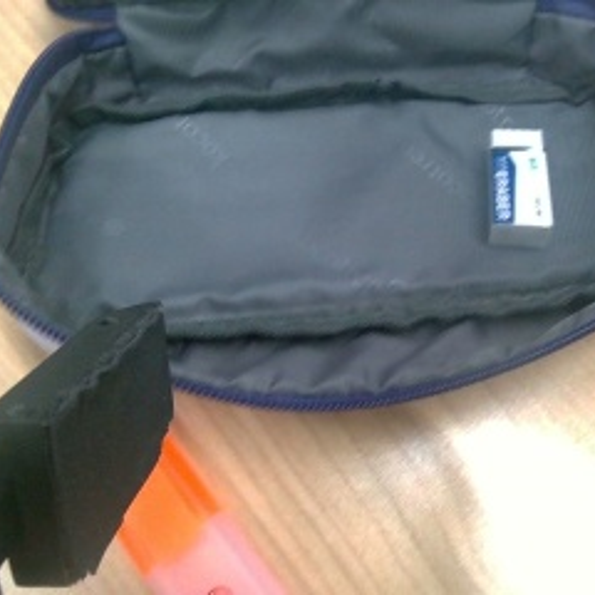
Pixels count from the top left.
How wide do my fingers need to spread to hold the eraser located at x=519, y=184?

1.9 cm

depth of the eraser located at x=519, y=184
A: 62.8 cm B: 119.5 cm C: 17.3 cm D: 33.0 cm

C: 17.3 cm

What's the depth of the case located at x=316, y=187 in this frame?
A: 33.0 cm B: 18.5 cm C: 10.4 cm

B: 18.5 cm

